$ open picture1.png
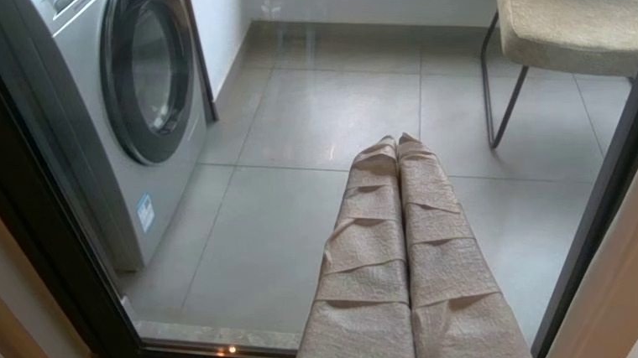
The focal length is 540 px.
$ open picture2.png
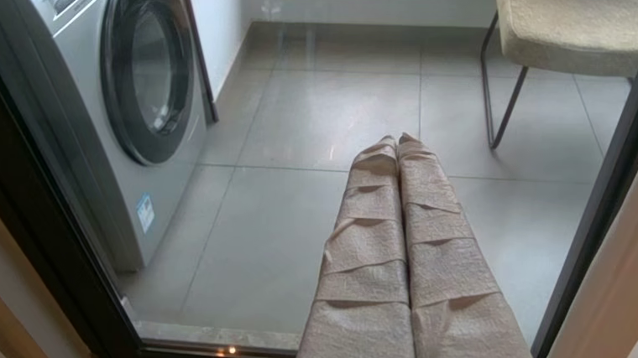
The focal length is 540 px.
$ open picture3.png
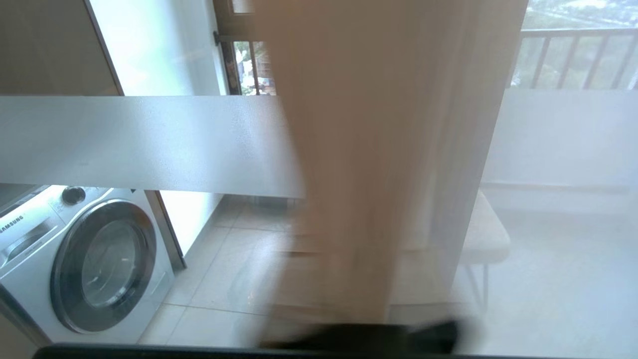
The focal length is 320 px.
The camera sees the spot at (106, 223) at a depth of 1.15m.
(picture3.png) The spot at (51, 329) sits 0.98m from the camera.
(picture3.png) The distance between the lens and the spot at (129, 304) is 1.29m.
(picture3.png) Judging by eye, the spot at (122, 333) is 1.28m from the camera.
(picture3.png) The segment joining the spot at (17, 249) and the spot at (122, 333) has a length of 0.59m.
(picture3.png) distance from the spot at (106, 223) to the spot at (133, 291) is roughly 0.34m
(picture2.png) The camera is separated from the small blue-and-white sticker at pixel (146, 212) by 1.42m.
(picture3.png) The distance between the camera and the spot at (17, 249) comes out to 0.88m.
